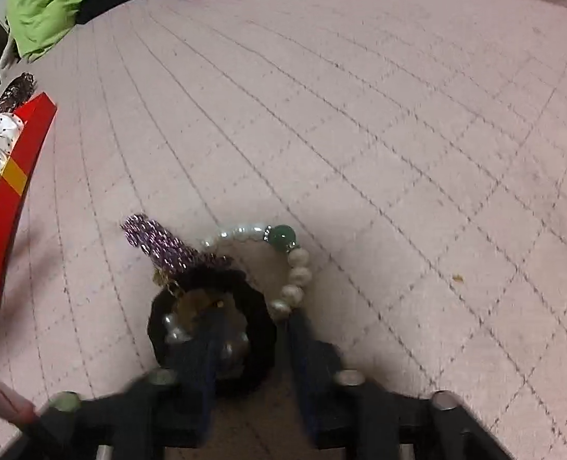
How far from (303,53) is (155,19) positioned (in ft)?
1.01

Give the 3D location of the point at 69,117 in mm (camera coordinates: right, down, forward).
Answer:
(-226, -123, 272)

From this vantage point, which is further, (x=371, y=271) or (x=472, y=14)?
(x=472, y=14)

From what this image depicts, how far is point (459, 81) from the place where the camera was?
0.607 feet

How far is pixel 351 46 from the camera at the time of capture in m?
0.23

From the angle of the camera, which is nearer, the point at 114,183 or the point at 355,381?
the point at 355,381

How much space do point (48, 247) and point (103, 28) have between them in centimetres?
44.4

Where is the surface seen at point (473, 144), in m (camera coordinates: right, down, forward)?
(0.111, -0.049, 0.157)

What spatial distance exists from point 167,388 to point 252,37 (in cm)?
29.4

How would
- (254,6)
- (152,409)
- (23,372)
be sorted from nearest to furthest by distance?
(152,409) → (23,372) → (254,6)

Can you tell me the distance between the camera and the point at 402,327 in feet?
0.39

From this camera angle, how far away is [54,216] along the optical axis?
19.6 centimetres

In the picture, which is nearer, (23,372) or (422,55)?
(23,372)

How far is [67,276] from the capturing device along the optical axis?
0.539ft

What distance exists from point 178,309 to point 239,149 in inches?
4.28

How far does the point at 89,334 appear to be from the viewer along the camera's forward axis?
0.14 meters

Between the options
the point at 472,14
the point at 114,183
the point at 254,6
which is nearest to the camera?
the point at 114,183

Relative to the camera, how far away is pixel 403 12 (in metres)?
0.25

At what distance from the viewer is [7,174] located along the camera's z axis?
0.20 m

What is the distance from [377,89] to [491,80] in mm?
95

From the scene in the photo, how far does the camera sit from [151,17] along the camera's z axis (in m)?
0.39

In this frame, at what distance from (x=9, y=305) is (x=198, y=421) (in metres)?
0.20

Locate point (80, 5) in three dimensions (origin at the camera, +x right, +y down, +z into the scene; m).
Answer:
(-0.411, -0.481, 0.447)
